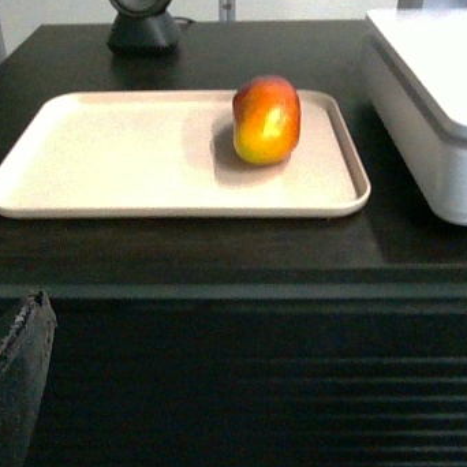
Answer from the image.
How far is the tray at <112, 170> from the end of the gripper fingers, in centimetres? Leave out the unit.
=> 39.2
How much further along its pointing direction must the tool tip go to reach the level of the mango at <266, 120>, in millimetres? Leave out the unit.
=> 335
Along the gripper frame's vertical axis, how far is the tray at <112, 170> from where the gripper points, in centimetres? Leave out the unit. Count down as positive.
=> 16.9
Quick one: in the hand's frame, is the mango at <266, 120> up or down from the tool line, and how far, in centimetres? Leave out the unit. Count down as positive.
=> 12.1
